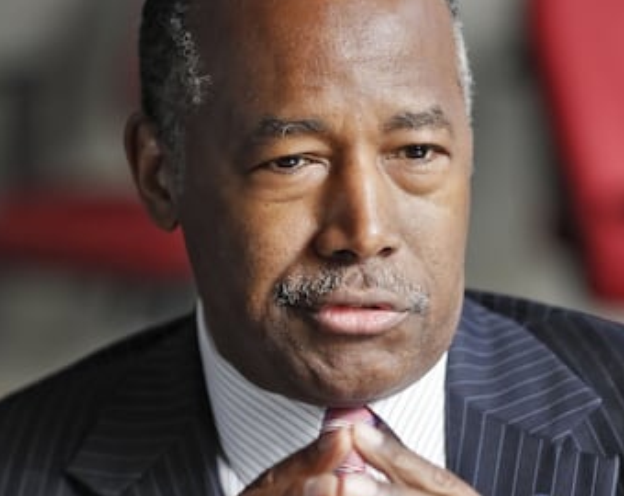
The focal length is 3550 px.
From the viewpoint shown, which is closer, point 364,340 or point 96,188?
point 364,340

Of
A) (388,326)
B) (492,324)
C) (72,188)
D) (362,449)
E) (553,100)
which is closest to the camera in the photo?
(362,449)

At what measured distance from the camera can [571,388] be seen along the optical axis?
299cm

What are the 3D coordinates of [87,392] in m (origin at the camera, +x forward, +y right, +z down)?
(3.22, -0.20, 0.13)

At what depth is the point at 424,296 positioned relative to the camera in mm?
2706

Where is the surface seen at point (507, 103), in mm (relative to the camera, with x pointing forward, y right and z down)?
(9031, 497, -367)

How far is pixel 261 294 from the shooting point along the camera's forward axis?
2743mm

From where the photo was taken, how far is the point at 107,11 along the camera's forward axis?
9.48 m

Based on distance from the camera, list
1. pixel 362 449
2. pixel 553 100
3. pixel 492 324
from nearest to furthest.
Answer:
pixel 362 449
pixel 492 324
pixel 553 100

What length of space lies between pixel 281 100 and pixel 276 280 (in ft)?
0.46

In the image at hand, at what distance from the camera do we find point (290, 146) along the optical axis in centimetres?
269

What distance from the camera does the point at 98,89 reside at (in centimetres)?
955

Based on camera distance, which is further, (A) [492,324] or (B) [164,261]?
(B) [164,261]

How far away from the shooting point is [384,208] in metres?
2.68

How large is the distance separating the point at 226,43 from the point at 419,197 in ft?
0.64

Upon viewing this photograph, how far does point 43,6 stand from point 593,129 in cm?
239

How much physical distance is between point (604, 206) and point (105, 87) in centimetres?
255

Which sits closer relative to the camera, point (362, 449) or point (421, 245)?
point (362, 449)

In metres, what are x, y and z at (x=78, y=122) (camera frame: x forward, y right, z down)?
(9.52, -0.63, -0.34)

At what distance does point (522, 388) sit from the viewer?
3030mm

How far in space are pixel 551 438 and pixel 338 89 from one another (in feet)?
1.33

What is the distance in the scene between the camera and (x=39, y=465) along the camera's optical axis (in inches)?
120

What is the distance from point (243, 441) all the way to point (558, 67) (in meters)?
4.68
